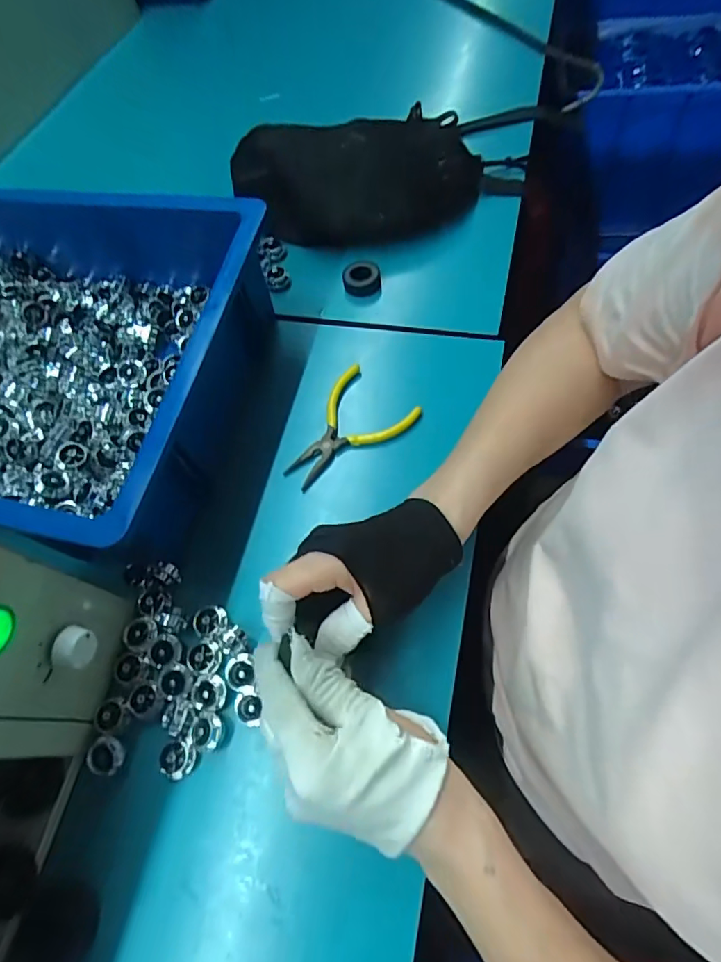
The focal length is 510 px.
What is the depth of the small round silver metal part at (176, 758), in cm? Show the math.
Edge pixels: (178, 740), (178, 781)
True size parallel to the image plane ≈ 2.8 cm
Size in pixels = 781 − 740 = 41 px
Depth = focal length × true size ÷ size in pixels = 510 × 2.8 ÷ 41 = 34.8 cm
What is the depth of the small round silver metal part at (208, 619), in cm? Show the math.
Edge pixels: (192, 621), (228, 621)
True size parallel to the image plane ≈ 2.7 cm
Size in pixels = 228 − 192 = 36 px
Depth = focal length × true size ÷ size in pixels = 510 × 2.7 ÷ 36 = 38.2 cm
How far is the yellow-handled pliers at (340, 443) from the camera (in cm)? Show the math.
Edge pixels: (359, 364), (283, 475)
True size parallel to the image plane ≈ 11.7 cm
Size in pixels = √((359 − 283)² + (475 − 364)²) = 135 px
Depth = focal length × true size ÷ size in pixels = 510 × 11.7 ÷ 135 = 44.2 cm
